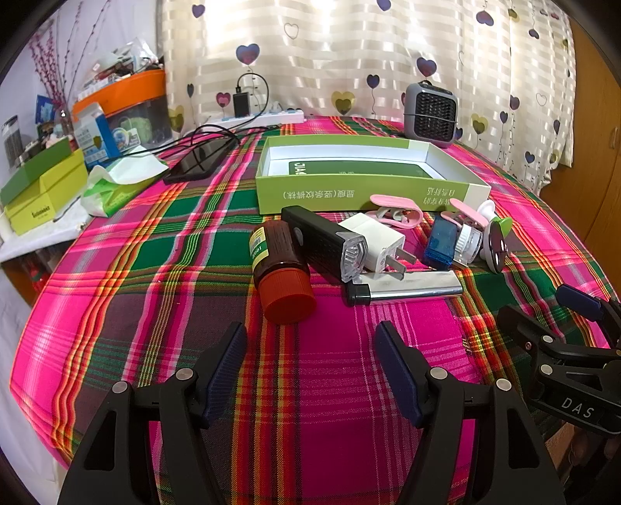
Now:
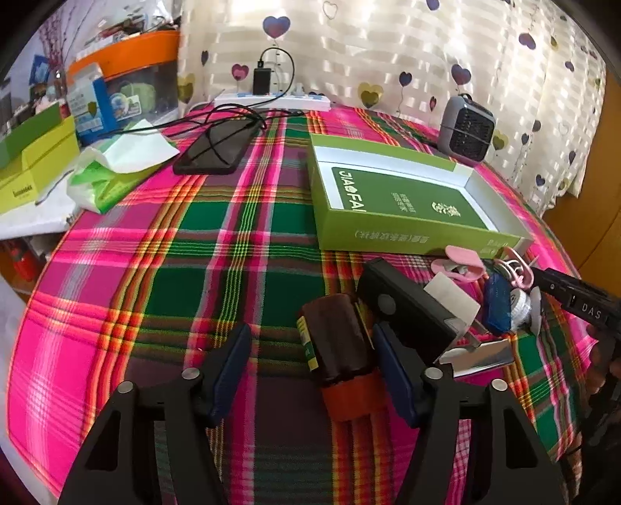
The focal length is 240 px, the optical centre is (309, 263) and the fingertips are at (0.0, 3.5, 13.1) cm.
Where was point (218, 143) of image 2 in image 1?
[204, 160]
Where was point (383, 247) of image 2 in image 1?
[314, 205]
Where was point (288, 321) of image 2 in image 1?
[227, 261]
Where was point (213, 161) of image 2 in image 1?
[194, 170]
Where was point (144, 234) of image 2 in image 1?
[138, 224]
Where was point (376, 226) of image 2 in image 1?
[301, 186]
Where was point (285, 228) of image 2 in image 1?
[239, 206]
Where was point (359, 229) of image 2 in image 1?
[286, 190]
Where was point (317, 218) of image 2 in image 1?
[257, 192]
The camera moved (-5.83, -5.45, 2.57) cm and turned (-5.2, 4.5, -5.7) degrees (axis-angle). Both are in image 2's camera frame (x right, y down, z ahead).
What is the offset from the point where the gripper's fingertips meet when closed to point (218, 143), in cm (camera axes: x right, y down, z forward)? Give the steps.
Match in image 1: (204, 160)
Lens distortion: too large to triangulate
Estimated depth ≈ 25.5 cm
Right of the camera ≈ -11.4 cm
Down from the camera ≈ -14.9 cm
Offset = (right, down, depth) - fingertips = (-11.4, -14.9, 25.5) - (0.0, 3.5, 13.1) = (-11.4, -18.4, 12.4) cm
If I closed now, would that point be between the fingertips? no
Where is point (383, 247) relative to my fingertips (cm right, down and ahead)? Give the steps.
Match in image 1: (314, 205)
Lens distortion: small
Without the rotation = (314, 205) rotated by (5.2, -4.5, 5.7) degrees = (302, 181)
Parallax in x = 302 - 383 = -81 px
Pixels from centre = 302 - 309 = -7 px
Depth = (focal length × move right - pixels from centre × move ahead) / parallax = (240 × (-5.83) - (-7) × 2.57) / (-81) = (-1399.2 - (-17.99)) / (-81) = -1381.21 / (-81) = 17.1 cm
Right of the camera ≈ 5.4 cm
Down from the camera ≈ -1.2 cm
Offset = (right, down, depth) - fingertips = (5.4, -1.2, 17.1) - (0.0, 3.5, 13.1) = (5.4, -4.7, 4.0) cm
If I closed now, would that point be between the fingertips? no
